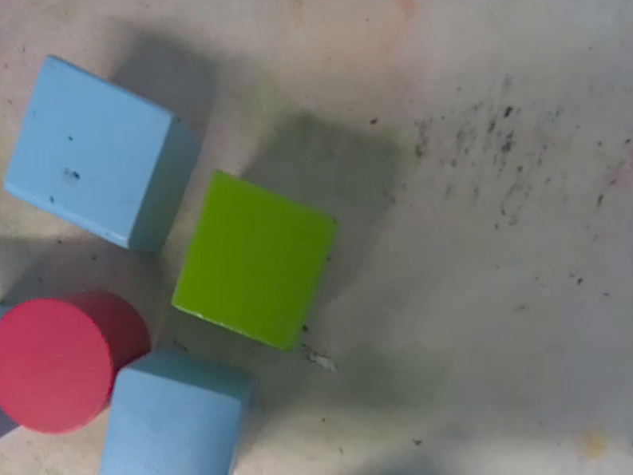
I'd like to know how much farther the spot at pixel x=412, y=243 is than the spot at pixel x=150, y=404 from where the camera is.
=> 32 millimeters
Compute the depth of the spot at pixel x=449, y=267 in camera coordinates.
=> 152 millimeters
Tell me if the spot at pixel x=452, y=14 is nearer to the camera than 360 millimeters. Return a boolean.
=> True
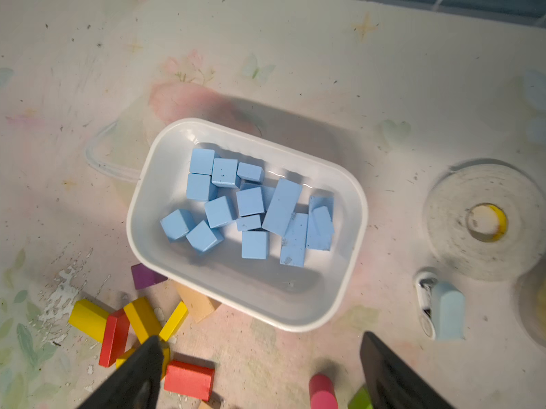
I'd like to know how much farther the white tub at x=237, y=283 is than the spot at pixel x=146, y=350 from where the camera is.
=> 209 millimeters
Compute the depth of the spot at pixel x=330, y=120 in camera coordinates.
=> 315 millimeters
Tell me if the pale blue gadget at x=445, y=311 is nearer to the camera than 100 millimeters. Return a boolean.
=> False
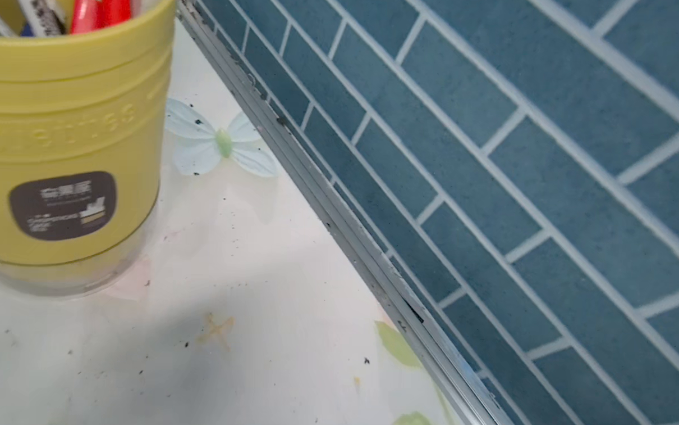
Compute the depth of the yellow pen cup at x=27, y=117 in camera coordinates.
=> 104 millimeters
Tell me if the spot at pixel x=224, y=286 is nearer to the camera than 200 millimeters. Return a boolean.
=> False
